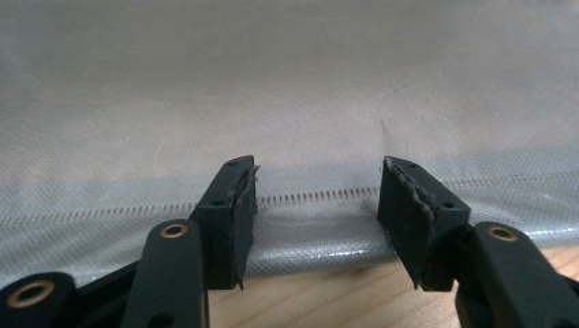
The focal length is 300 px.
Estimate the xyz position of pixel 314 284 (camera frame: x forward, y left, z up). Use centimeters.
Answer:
(9.6, -0.9, -3.9)

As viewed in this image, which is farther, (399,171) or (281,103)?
(281,103)

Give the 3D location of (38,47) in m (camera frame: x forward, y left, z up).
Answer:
(0.158, 0.134, 0.063)

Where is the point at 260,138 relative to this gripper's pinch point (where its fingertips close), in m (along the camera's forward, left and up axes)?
(0.022, 0.023, 0.018)

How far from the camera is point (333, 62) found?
15.8 centimetres

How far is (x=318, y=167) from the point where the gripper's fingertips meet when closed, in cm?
1.3

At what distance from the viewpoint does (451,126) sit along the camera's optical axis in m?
0.118

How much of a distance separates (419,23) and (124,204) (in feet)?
0.596

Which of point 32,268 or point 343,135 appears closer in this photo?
point 32,268

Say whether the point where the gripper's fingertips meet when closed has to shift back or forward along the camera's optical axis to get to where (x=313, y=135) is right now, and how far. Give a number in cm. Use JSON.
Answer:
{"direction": "forward", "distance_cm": 2.3}

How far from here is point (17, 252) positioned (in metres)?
0.088

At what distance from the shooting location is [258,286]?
0.313ft

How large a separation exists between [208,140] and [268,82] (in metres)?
0.043

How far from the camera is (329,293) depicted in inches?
3.72

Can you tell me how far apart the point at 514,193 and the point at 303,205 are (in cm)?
7.2

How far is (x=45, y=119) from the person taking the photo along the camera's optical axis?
0.443ft

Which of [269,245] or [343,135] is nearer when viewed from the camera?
[269,245]

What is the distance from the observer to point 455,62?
0.160m

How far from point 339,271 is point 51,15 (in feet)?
0.687

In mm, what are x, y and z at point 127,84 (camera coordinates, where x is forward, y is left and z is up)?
(146, 80, 39)

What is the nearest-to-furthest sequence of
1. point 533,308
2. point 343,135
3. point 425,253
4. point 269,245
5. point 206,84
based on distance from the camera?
point 533,308 < point 425,253 < point 269,245 < point 343,135 < point 206,84

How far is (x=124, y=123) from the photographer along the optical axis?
136 mm

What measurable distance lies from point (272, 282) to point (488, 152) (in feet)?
0.298

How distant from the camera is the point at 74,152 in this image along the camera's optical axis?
129 millimetres

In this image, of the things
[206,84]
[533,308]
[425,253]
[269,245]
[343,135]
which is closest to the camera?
[533,308]

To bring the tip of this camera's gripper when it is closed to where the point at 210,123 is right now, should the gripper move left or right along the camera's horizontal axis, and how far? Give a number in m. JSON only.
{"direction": "left", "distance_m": 0.047}

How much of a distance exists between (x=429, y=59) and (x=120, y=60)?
0.543 feet
